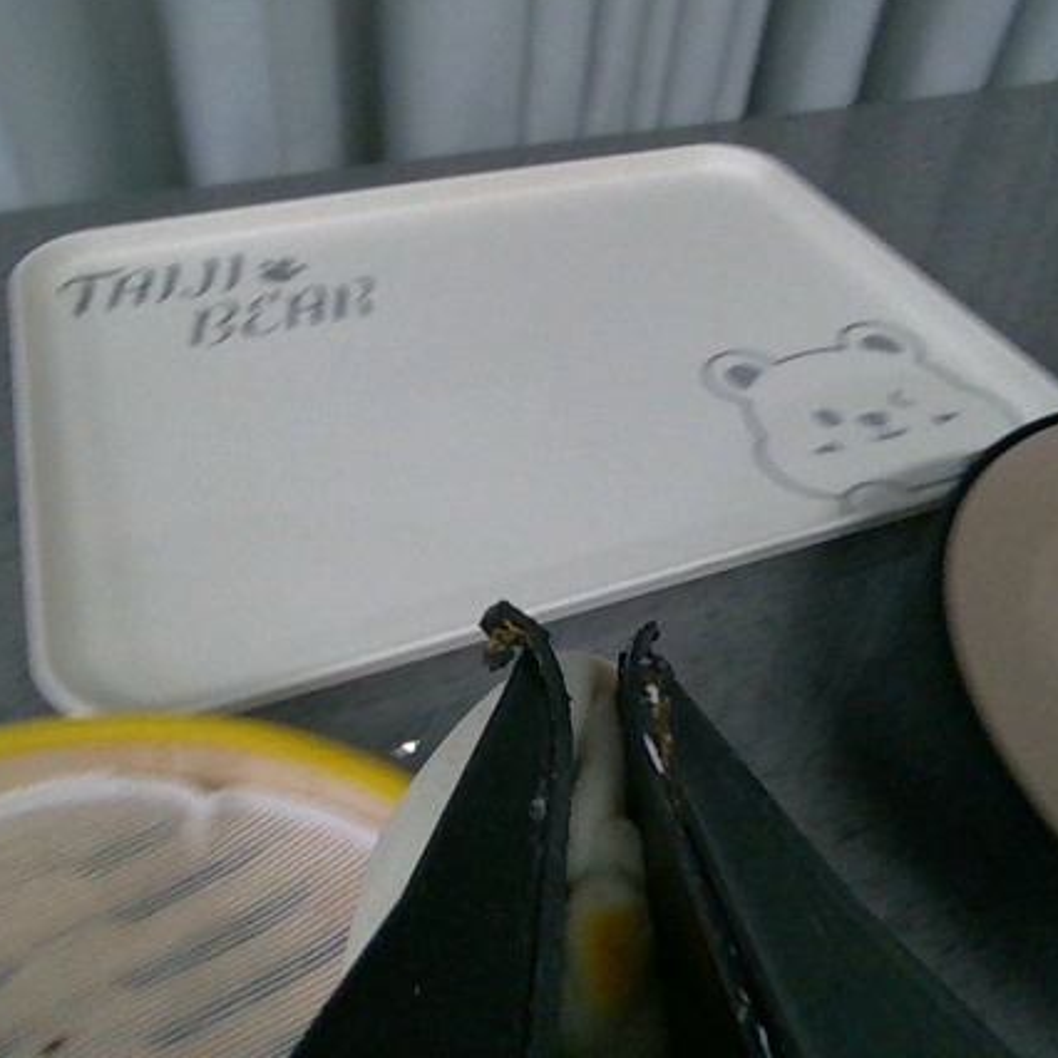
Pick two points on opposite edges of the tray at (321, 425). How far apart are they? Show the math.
Actual size: about 38.8 cm
Edge pixels: (20, 490), (1008, 343)
Apparent size = sqrt((1008 - 20)^2 + (490 - 343)^2) = 999 px
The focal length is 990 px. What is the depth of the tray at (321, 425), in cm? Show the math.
Distance = focal length * actual size / apparent size = 990 * 38.8 / 999 = 38.5 cm
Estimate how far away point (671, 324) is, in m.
0.437
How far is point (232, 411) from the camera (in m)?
0.376
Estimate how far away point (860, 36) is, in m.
0.600
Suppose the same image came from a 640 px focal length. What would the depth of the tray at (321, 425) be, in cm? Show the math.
Distance = focal length * actual size / apparent size = 640 * 38.8 / 999 = 24.9 cm
